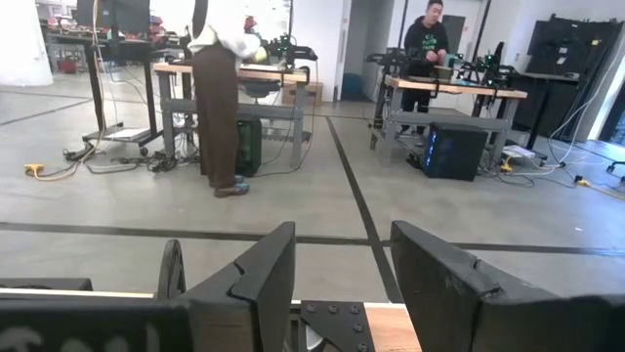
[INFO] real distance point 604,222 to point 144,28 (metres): 3.91
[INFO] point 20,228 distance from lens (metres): 1.76
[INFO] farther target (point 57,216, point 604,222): point 604,222
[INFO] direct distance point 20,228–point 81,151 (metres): 1.25
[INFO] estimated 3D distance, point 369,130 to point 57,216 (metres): 3.63
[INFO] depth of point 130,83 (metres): 4.04
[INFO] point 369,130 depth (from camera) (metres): 4.52
